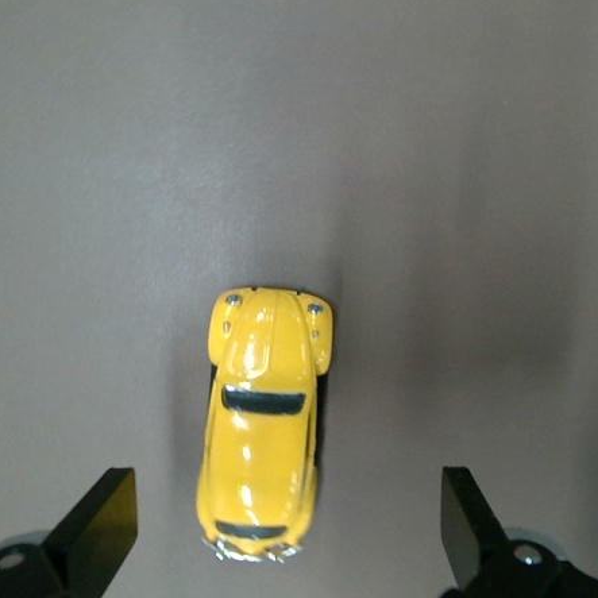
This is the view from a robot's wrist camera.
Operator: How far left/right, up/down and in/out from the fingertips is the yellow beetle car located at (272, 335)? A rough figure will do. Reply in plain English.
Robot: Reaching the yellow beetle car means the fingers travel 1 cm left, 4 cm up and 3 cm forward.
